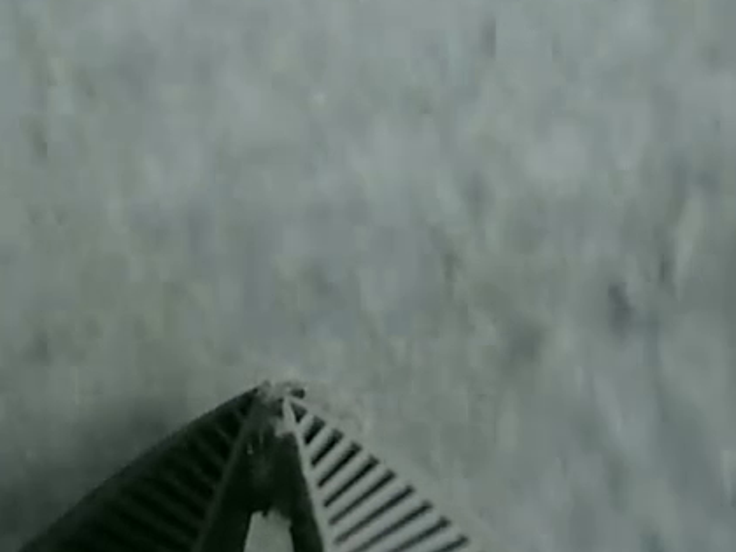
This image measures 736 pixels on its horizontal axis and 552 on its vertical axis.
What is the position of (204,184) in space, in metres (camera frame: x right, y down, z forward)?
(-0.046, -0.026, 0.221)

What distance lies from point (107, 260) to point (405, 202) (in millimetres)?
82

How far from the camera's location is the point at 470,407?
7.00 inches

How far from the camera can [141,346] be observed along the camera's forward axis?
19.4 cm

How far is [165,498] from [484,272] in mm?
114

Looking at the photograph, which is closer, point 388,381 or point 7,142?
point 388,381

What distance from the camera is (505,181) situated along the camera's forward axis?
21.2 cm

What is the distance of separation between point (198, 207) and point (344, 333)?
0.059 m

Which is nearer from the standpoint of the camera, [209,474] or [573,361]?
[209,474]

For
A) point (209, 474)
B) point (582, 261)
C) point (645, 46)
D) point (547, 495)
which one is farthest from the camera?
point (645, 46)

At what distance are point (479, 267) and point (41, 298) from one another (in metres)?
0.115

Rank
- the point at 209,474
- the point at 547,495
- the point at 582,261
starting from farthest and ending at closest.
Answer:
the point at 582,261, the point at 547,495, the point at 209,474

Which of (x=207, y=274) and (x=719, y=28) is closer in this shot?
(x=207, y=274)

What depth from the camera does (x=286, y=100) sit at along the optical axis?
0.236 metres

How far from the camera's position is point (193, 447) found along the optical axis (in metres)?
0.113

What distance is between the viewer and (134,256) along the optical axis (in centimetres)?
21.0

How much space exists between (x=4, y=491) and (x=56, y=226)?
7.6 cm

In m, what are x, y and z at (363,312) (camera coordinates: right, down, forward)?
(-0.001, 0.009, 0.194)

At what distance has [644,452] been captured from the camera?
0.556ft

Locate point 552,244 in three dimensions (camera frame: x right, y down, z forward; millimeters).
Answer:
(45, -8, 199)

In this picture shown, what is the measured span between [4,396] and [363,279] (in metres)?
0.094

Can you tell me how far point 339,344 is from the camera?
189 mm

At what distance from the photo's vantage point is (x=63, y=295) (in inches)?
8.06
